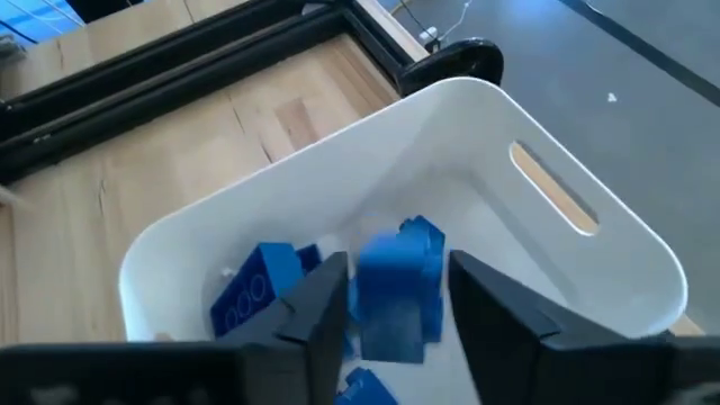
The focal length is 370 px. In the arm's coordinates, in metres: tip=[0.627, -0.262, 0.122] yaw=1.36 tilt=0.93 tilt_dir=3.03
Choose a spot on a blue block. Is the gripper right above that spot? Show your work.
Blue block: pixel (271, 269)
Where the gripper would land: (409, 344)
Gap right in the image ≈ -0.062 m
Gap up in the image ≈ 0.023 m
Image right, in the arm's axes = (cos(yaw), sin(yaw)) = (cos(1.36), sin(1.36)) = (0.209, 0.978)
Image up, in the arm's axes = (-sin(yaw), cos(yaw)) = (-0.978, 0.209)
Move = gap right × image right + gap up × image up = -0.062 × (0.209, 0.978) + 0.023 × (-0.978, 0.209) = (-0.035, -0.056) m
Goal = tip + move = (0.627, -0.262) + (-0.035, -0.056) = (0.592, -0.318) m
Length of the move = √((-0.035)² + (-0.056)²) = 0.066 m
Lined up (within 0.02 m)? 0.066 ≥ 0.02, so no
